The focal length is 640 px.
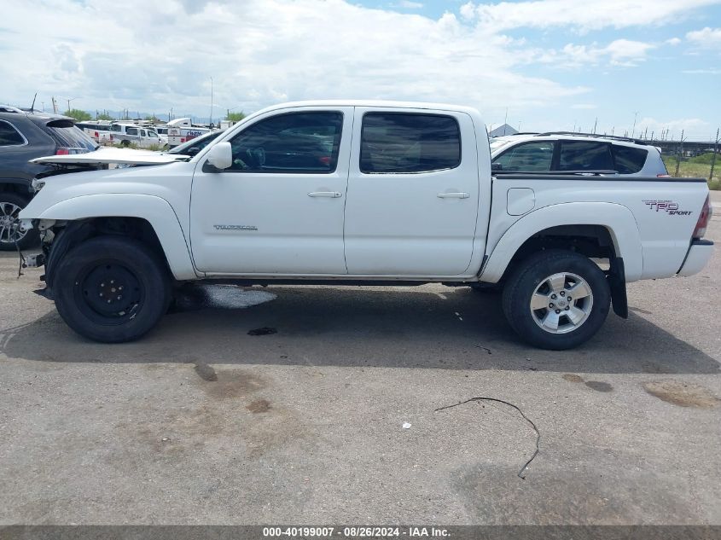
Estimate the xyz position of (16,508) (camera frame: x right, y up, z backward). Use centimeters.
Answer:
(-168, -117, -311)

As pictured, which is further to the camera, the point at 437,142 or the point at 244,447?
the point at 437,142

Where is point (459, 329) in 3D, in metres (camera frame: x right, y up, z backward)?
(0.94, -0.57, -6.07)

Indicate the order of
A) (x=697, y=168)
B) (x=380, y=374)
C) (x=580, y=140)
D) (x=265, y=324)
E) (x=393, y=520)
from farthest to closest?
(x=697, y=168), (x=580, y=140), (x=265, y=324), (x=380, y=374), (x=393, y=520)

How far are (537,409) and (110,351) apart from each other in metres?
3.38

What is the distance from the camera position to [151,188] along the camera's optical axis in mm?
5176

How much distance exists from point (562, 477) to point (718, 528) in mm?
762

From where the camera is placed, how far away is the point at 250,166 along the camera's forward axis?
5.29 m

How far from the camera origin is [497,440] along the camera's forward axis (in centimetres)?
390

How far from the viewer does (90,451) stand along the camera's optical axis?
366 centimetres

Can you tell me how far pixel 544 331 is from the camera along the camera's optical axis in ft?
17.9

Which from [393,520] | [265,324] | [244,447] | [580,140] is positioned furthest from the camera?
[580,140]

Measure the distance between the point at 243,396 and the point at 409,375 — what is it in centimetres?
127

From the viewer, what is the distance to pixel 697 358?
551 centimetres

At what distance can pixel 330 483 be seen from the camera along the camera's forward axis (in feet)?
11.2

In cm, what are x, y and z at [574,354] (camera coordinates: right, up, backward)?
(185, -73, -550)

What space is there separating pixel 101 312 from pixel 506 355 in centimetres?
345

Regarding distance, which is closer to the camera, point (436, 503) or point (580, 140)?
point (436, 503)

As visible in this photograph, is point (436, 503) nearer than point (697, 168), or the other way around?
point (436, 503)

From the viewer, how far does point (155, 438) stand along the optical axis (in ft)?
12.6

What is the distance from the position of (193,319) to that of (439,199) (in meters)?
2.66

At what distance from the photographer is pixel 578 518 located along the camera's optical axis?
3.18 m

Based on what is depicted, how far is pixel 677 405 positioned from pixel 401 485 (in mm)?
2337
